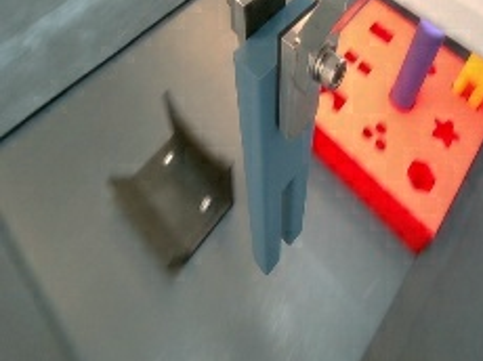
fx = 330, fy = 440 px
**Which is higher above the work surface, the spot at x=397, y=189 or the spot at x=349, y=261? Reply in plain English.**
It's the spot at x=397, y=189.

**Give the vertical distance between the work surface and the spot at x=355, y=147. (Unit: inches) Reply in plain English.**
It's 2.0 inches up.

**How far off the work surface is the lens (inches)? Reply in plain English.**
The camera is at 15.6 inches.

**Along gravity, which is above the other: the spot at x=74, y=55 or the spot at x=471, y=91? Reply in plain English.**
The spot at x=471, y=91 is higher.

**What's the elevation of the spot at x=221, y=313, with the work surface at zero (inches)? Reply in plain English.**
It's 0.0 inches up.

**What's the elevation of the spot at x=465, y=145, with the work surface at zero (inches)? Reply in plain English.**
It's 2.0 inches up.

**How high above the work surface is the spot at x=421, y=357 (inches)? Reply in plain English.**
Its height is 2.0 inches.

